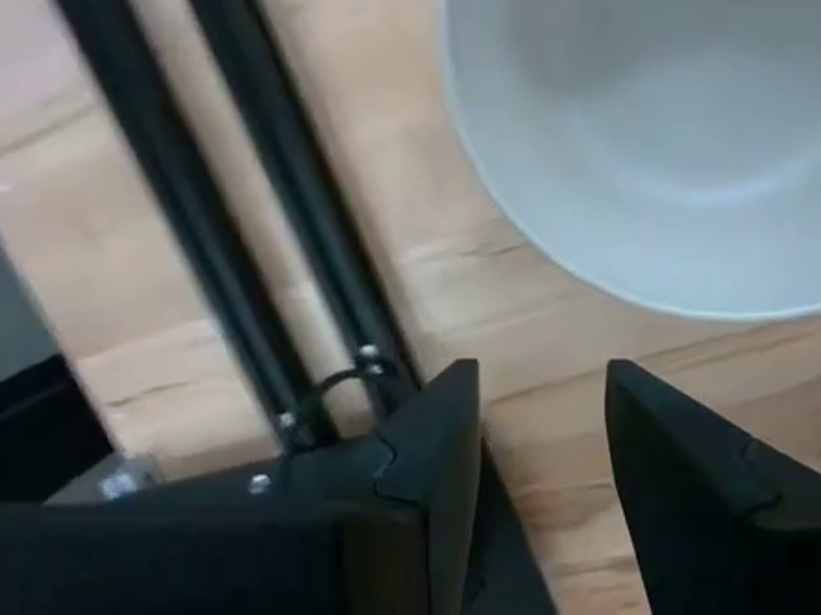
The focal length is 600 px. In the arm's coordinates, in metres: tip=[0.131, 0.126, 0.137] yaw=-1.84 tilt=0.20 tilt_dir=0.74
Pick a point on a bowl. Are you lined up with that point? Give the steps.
Bowl: at (757, 119)
Going straight down, the gripper lands at: (574, 283)
Error right in the image ≈ 0.067 m
Error up in the image ≈ 0.052 m
Image right, in the arm's axes = (cos(yaw), sin(yaw)) = (cos(-1.84), sin(-1.84)) = (-0.266, -0.964)
Image up, in the arm's axes = (-sin(yaw), cos(yaw)) = (0.964, -0.266)
Move = error right * image right + error up * image up = 0.067 * (-0.266, -0.964) + 0.052 * (0.964, -0.266) = (0.032, -0.078) m
New position = tip + move = (0.131, 0.126) + (0.032, -0.078) = (0.163, 0.048) m
Distance to move = sqrt(0.032^2 + (-0.078)^2) = 0.084 m
Lined up (within 0.02 m)? 0.084 >= 0.02, so no
